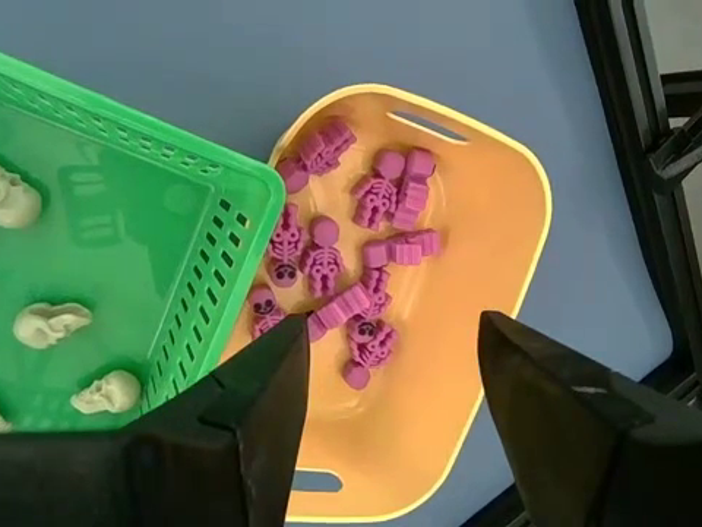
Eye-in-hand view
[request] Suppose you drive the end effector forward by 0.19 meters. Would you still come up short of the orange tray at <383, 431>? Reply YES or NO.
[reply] NO
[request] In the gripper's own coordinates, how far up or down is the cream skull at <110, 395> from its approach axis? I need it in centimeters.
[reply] The up/down offset of the cream skull at <110, 395> from the tool axis, in the gripper's frame, is 5.6 centimeters down.
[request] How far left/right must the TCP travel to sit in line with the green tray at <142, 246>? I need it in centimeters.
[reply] 9.0 centimeters to the left, more or less.
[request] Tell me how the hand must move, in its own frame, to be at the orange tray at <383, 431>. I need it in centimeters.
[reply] Shift 0.7 centimeters to the right, 9.5 centimeters down and 8.5 centimeters forward.
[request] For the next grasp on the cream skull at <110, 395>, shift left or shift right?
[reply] Left!
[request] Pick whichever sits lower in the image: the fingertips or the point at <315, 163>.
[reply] The fingertips are lower in the image.
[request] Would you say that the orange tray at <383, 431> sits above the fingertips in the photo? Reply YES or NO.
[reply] NO.
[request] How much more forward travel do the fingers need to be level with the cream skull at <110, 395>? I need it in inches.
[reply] 2.3 inches or so.
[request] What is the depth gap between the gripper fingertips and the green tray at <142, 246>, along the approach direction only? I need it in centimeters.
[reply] 8.0 centimeters more.
